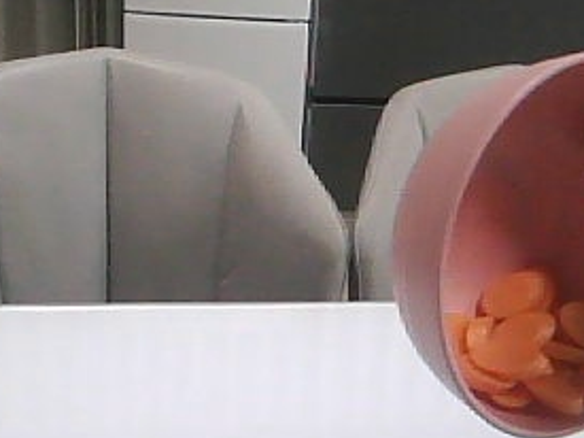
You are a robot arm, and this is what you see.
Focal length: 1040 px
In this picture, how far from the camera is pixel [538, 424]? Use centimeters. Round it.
36 centimeters
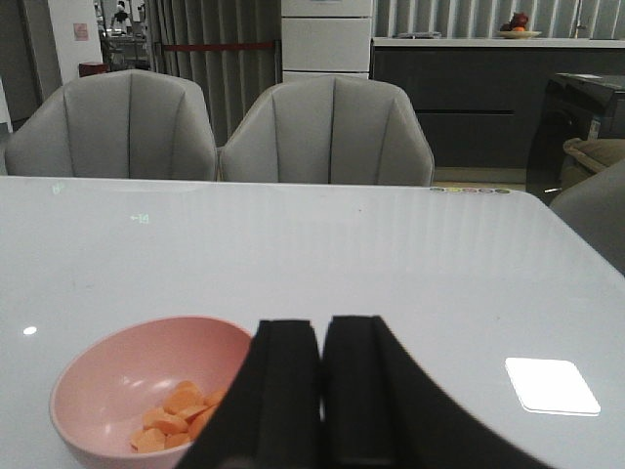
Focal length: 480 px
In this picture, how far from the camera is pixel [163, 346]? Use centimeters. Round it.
38 centimeters
